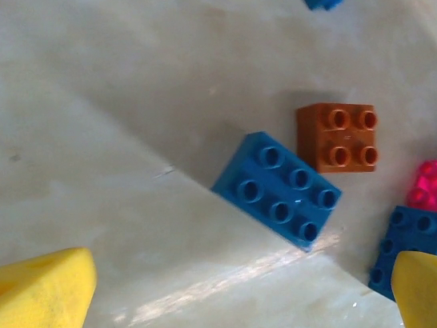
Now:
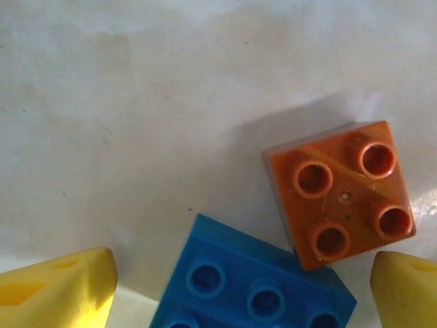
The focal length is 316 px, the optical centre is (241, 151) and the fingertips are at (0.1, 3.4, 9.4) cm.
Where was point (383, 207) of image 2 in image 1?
[368, 145]
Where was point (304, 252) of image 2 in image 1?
[321, 161]
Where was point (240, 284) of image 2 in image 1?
[287, 165]
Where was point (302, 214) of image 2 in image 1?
[325, 140]
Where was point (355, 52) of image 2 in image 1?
[347, 61]
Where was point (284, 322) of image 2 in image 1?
[304, 195]
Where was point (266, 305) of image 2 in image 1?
[299, 181]
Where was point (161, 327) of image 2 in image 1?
[236, 185]
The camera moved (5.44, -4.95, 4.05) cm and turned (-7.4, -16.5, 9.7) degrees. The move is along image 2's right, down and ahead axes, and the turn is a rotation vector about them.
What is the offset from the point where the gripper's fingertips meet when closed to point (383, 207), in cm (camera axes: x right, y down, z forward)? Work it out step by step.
In image 1: (368, 145)
Lens distortion: small
With the camera's turn undone = (368, 145) rotated by (7.4, 16.5, -9.7) degrees = (487, 64)
Shift in y = 64 - 207 = -143 px
Pixels from centre = 64 - 151 = -87 px
Depth = (focal length * move down - pixels from centre * move ahead) / shift = (316 * (-4.95) - (-87) * 4.05) / (-143) = (-1564.2 - (-352.35)) / (-143) = -1211.85 / (-143) = 8.5 cm
Right of the camera = (x - centre x) * depth / focal length = (383 - 241) * 8.5 / 316 = 3.8 cm
Down from the camera = (y - centre y) * depth / focal length = (207 - 151) * 8.5 / 316 = 1.5 cm
From the fingertips = (right, down, depth) - fingertips = (3.8, 1.5, 8.5) - (0.1, 3.4, 9.4) = (3.7, -1.9, -0.9) cm
Between the fingers? no
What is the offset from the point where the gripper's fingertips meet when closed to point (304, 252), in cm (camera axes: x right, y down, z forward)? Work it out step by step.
In image 1: (321, 161)
Lens distortion: small
With the camera's turn undone = (321, 161) rotated by (7.4, 16.5, -9.7) degrees = (426, 95)
Shift in y = 95 - 252 = -157 px
Pixels from centre = 95 - 151 = -56 px
Depth = (focal length * move down - pixels from centre * move ahead) / shift = (316 * (-4.95) - (-56) * 4.05) / (-157) = (-1564.2 - (-226.8)) / (-157) = -1337.4 / (-157) = 8.5 cm
Right of the camera = (x - centre x) * depth / focal length = (304 - 241) * 8.5 / 316 = 1.7 cm
Down from the camera = (y - centre y) * depth / focal length = (252 - 151) * 8.5 / 316 = 2.7 cm
From the fingertips = (right, down, depth) - fingertips = (1.7, 2.7, 8.5) - (0.1, 3.4, 9.4) = (1.6, -0.7, -0.9) cm
Between the fingers? maybe
